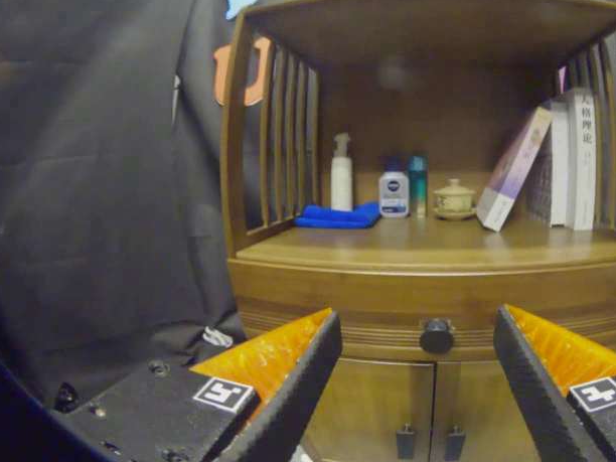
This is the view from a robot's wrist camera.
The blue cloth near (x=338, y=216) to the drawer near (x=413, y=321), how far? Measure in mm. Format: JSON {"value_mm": 303}
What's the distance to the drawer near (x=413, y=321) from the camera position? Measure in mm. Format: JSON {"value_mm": 345}
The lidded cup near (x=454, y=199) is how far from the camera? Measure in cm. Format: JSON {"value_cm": 57.6}
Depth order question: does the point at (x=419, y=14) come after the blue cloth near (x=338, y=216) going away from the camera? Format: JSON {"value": false}
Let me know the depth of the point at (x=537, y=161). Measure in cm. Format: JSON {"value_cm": 47.9}
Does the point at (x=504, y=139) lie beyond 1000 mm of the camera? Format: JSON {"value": false}
